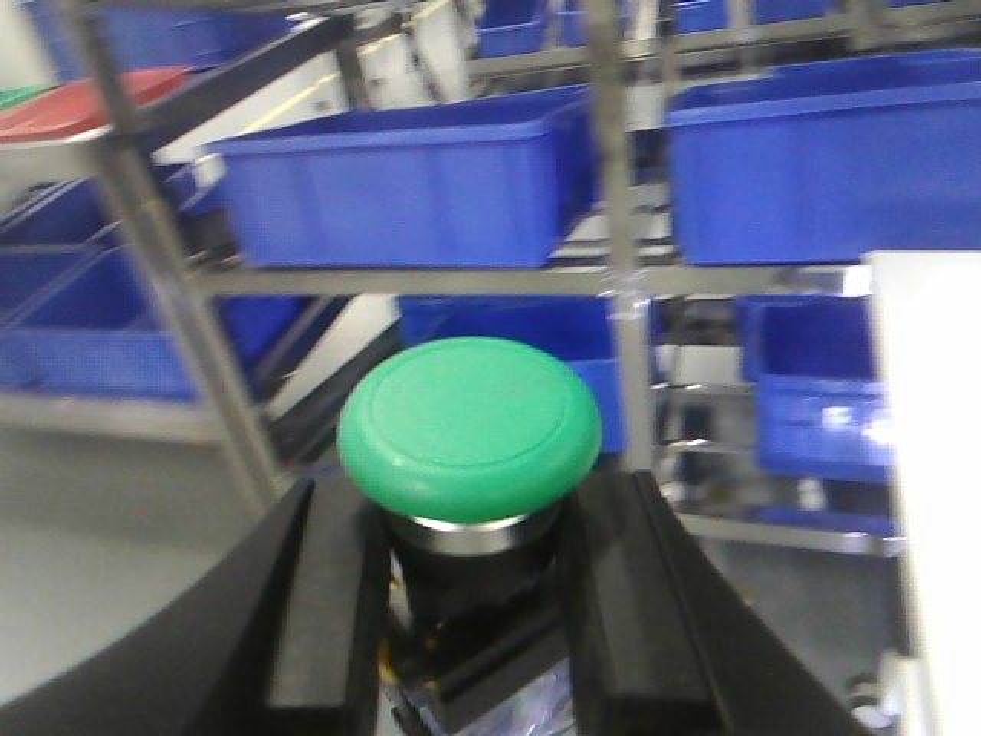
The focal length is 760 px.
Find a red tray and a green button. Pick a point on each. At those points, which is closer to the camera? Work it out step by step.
Red tray: pixel (36, 123), depth: about 110.8 cm
Green button: pixel (468, 430), depth: about 10.2 cm
Comparison: 10.2 < 110.8
Closer to the camera: green button
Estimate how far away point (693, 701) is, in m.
0.072
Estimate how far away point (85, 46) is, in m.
0.948
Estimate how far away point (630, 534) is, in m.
0.097
